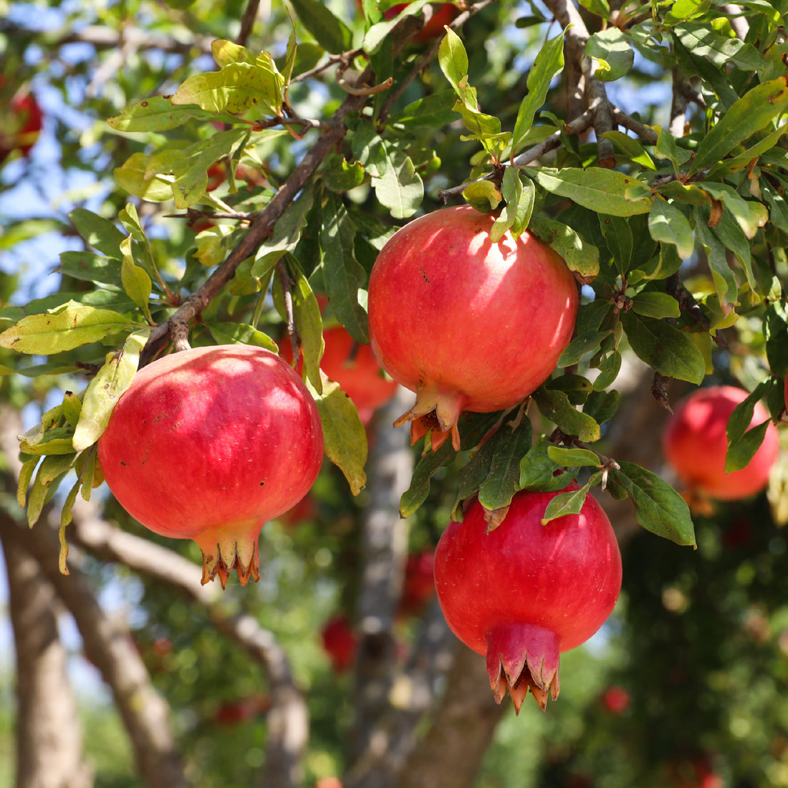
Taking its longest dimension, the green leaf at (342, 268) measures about 0.071 metres.
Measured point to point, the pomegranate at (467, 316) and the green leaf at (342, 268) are 0.123 metres apart.
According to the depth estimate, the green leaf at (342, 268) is 0.590 metres from the camera.
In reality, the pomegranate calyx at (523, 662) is 0.031 metres wide.
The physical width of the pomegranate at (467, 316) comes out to 0.095 metres.
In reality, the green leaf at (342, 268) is 0.017 metres wide.
